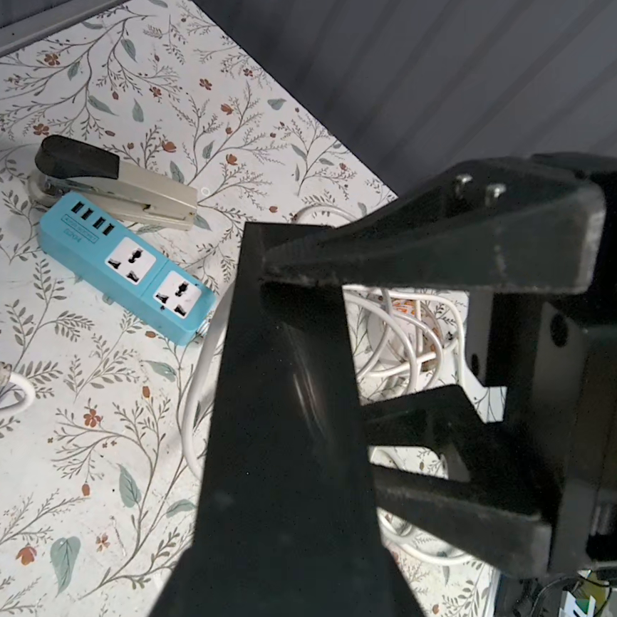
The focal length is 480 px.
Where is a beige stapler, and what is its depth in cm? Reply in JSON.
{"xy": [136, 195], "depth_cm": 44.8}
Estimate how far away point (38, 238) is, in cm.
41.1
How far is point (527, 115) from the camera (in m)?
0.565
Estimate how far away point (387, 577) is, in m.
0.068
